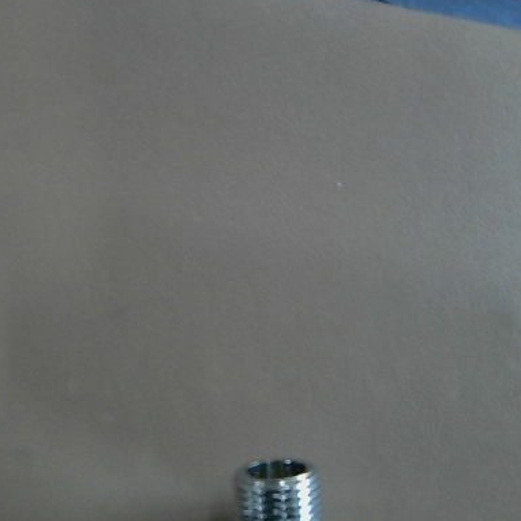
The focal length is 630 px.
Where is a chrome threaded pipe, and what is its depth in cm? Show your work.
Location: (276, 488)
Endpoints: (239, 505), (319, 505)
Apparent span = 319 − 239 = 80 px
Actual span ≈ 2.0 cm
Depth = focal length × actual span ÷ apparent span = 630 × 2.0 ÷ 80 = 15.8 cm
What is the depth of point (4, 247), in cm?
18.4
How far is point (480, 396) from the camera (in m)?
0.18
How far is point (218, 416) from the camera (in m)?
0.18
